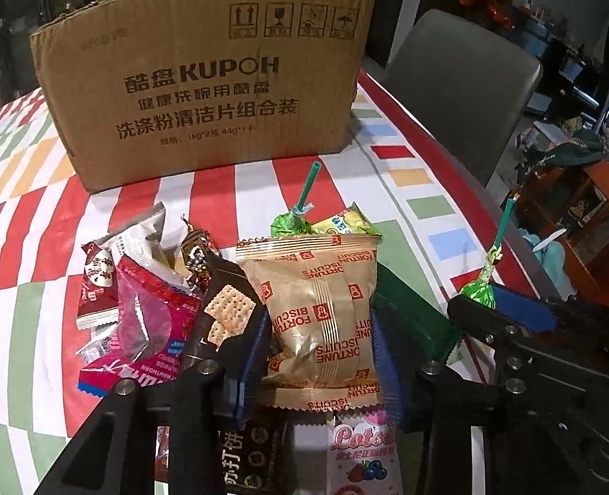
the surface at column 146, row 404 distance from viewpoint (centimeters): 6.6
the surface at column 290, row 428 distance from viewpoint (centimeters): 11.6
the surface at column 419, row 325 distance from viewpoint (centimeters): 14.1
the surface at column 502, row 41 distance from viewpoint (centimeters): 39.5
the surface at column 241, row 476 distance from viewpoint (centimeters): 9.1
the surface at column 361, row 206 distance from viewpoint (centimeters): 20.9
